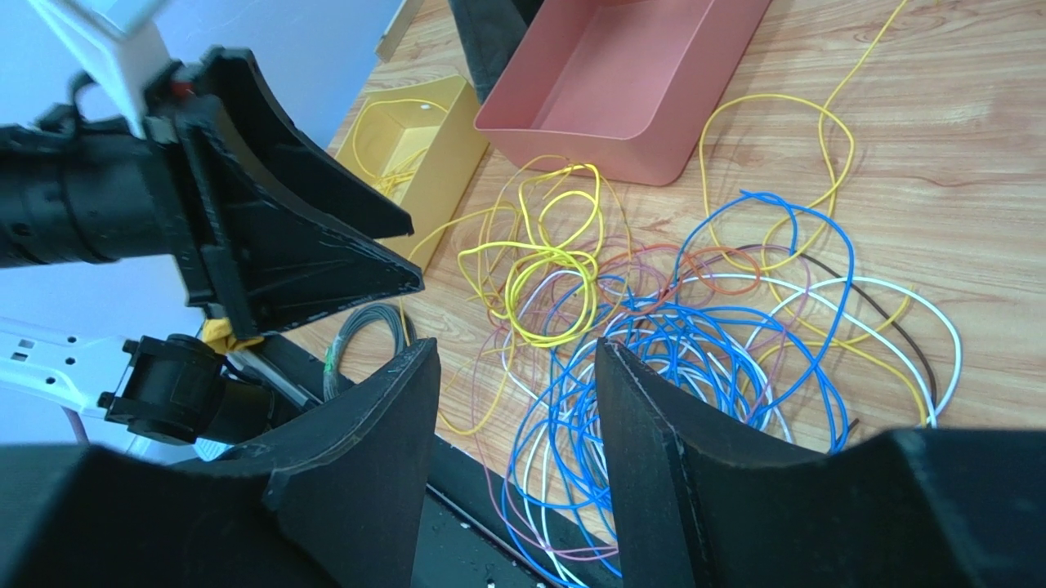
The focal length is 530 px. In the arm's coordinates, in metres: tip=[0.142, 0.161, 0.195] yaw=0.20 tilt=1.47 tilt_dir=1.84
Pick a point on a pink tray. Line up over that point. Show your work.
Pink tray: pixel (615, 78)
Spot straight below the gripper: (716, 478)
Error right in the picture ~ -0.015 m
Error up in the picture ~ 0.344 m
Picture right, in the arm's axes = (cos(yaw), sin(yaw)) = (cos(0.20), sin(0.20)) = (0.980, 0.199)
Picture up, in the arm's axes = (-sin(yaw), cos(yaw)) = (-0.199, 0.980)
Move = error right * picture right + error up * picture up = -0.015 * (0.980, 0.199) + 0.344 * (-0.199, 0.980) = (-0.083, 0.334) m
Goal = tip + move = (0.142, 0.161) + (-0.083, 0.334) = (0.059, 0.495) m
Length of the move = sqrt((-0.083)**2 + 0.334**2) = 0.344 m
Lined up already (within 0.02 m)? 0.344 >= 0.02, so no
